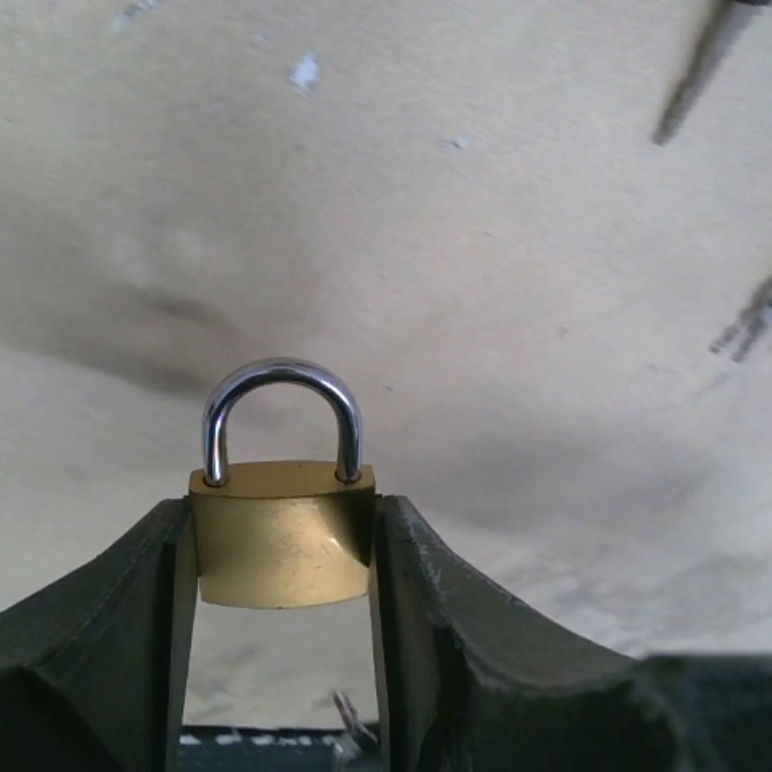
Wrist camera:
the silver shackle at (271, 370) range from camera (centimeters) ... 12.7
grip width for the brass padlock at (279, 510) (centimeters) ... 3.8
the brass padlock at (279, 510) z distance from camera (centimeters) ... 13.7
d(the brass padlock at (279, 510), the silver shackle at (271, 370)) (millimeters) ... 29
